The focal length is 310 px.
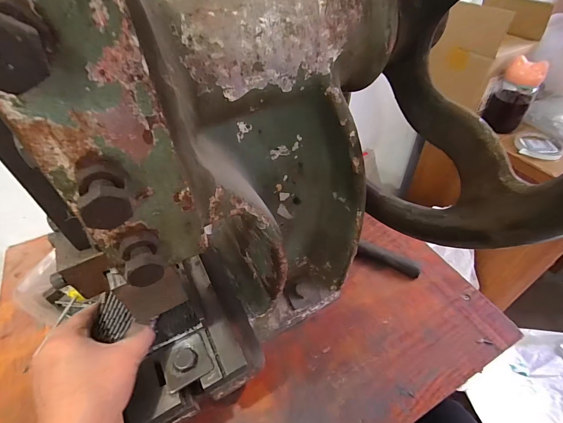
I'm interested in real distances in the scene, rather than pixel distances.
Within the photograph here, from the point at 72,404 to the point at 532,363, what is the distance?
3.561ft

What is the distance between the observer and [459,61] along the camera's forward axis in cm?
66.8

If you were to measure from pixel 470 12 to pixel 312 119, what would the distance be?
2.026ft

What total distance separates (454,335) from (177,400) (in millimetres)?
333

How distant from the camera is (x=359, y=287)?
43.6 cm

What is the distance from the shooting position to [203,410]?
1.118 feet

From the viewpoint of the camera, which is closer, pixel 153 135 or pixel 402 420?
pixel 153 135

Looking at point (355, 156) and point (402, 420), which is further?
point (402, 420)

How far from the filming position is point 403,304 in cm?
41.6

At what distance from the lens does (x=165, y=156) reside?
0.141 meters

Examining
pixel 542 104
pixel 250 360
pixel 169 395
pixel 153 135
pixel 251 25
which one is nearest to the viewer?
pixel 153 135

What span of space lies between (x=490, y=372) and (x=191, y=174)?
948 mm

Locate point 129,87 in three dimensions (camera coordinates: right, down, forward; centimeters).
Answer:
(-5.7, -4.7, 11.6)

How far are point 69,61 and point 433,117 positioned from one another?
10.10 inches

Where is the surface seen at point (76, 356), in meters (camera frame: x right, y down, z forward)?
(-0.150, 0.106, 0.229)

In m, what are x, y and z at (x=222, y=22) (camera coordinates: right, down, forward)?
(-0.033, -0.104, 0.169)

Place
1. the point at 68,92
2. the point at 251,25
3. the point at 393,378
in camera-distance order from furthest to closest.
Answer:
the point at 393,378 > the point at 251,25 > the point at 68,92

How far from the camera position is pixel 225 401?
1.133 ft

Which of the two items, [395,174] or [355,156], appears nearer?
[355,156]

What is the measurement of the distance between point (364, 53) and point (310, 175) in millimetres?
134

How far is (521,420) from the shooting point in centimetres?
68.2

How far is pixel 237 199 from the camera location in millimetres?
212

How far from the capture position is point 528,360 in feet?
2.792
